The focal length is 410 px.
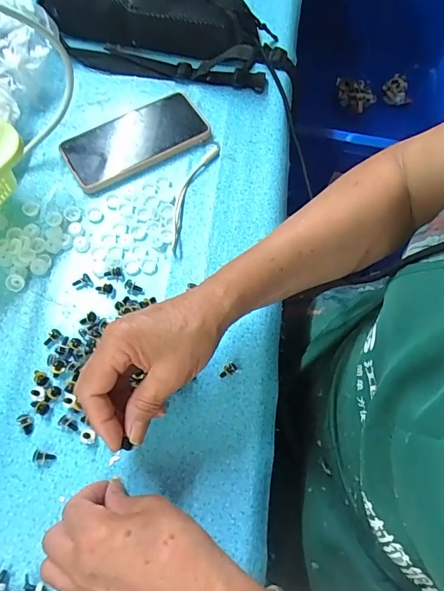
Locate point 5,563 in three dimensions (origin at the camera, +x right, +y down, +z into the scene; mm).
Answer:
(-169, 210, 338)

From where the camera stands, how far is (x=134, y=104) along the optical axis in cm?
49.8

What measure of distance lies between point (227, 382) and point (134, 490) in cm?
11.9

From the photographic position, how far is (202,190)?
460 millimetres

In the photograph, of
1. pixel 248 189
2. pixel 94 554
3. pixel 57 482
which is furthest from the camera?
pixel 248 189

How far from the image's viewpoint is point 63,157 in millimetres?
469

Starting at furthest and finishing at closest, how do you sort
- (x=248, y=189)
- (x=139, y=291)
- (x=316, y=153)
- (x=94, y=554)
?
1. (x=316, y=153)
2. (x=248, y=189)
3. (x=139, y=291)
4. (x=94, y=554)

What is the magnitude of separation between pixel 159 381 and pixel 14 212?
0.276 m

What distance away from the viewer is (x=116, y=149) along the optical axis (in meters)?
0.471

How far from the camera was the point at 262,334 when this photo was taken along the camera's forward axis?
15.91 inches

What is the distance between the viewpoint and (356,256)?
1.187 ft

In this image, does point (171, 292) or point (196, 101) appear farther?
point (196, 101)

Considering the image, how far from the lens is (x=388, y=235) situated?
361 millimetres

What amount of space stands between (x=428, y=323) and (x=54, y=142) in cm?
44.3

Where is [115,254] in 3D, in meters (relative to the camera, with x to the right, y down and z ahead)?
(-0.110, -0.043, 0.431)

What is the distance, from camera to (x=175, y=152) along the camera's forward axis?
1.539ft

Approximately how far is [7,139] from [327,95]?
0.943 meters

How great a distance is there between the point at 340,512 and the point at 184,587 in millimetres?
219

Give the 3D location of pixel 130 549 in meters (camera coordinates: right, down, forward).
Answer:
(-0.057, 0.159, 0.267)

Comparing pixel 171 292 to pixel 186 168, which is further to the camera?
pixel 186 168

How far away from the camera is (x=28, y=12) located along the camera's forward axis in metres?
0.466

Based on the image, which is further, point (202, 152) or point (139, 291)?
point (202, 152)

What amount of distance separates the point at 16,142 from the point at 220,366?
276mm
